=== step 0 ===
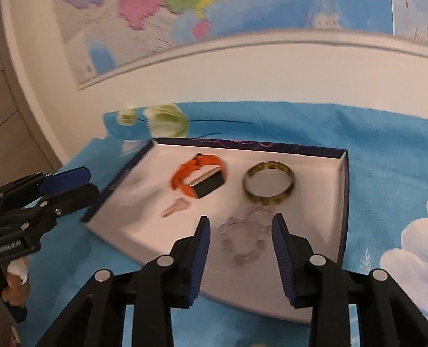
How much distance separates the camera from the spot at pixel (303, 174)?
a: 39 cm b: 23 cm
b
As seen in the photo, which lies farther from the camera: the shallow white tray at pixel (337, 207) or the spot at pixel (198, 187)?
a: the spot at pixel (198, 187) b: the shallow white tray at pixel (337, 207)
a
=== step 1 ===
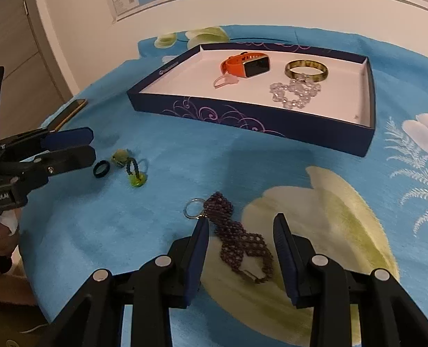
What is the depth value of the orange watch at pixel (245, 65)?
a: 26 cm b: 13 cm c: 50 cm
a
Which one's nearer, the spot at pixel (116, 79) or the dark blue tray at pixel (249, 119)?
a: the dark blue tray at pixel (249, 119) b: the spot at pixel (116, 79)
a
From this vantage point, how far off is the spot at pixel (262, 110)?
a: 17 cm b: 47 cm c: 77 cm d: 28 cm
a
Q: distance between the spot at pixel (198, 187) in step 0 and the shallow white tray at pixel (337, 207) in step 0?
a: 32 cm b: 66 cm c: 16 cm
c
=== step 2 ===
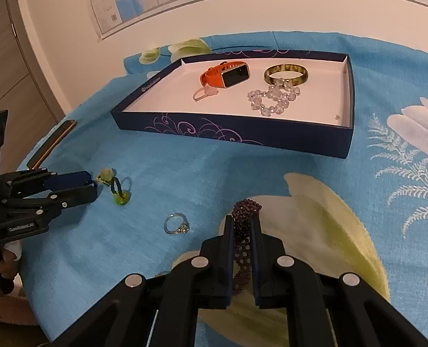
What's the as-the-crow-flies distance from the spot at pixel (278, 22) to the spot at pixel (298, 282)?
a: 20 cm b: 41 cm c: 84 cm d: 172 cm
b
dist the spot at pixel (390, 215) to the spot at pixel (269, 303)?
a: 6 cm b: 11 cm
b
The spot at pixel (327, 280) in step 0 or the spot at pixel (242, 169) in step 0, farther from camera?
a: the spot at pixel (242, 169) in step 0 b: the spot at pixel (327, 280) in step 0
a
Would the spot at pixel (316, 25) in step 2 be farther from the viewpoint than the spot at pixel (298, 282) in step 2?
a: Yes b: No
a
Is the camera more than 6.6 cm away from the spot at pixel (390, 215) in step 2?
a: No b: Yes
b
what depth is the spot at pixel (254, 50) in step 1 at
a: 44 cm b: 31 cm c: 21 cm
b
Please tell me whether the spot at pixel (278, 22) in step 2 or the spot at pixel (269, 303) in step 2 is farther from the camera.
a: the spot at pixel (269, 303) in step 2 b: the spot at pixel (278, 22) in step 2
b
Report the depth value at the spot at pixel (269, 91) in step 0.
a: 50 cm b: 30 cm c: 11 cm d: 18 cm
b
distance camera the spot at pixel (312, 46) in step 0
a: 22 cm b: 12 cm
a
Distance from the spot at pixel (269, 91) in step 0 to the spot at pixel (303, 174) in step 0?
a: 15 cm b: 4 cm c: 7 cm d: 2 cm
a
